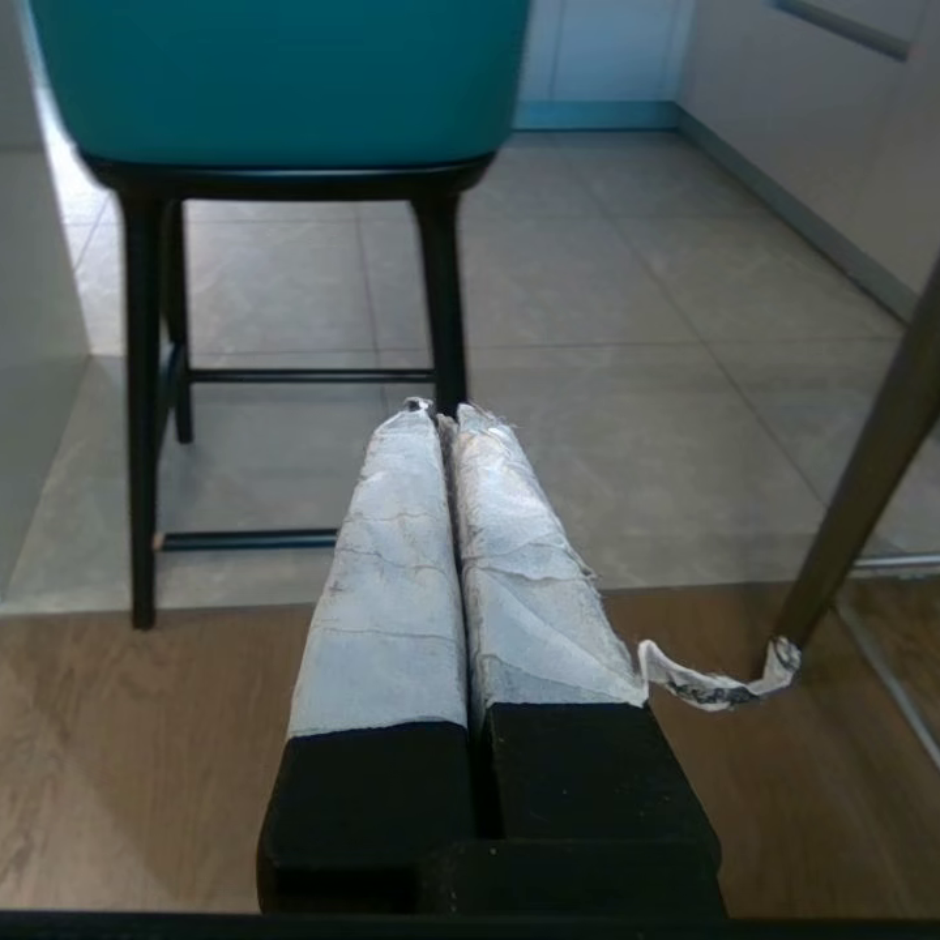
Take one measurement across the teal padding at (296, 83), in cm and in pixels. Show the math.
True size ~ 37.0 cm
Edge pixels: (51, 83), (517, 83)
Apparent size = 517 - 51 = 466 px
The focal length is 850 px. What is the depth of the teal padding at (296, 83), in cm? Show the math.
Depth = focal length * true size / apparent size = 850 * 37.0 / 466 = 67.5 cm
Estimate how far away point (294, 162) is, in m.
0.688
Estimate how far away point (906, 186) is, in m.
1.571
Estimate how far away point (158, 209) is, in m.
0.773
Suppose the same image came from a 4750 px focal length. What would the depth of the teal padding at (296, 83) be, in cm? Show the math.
Depth = focal length * true size / apparent size = 4750 * 37.0 / 466 = 377.1 cm
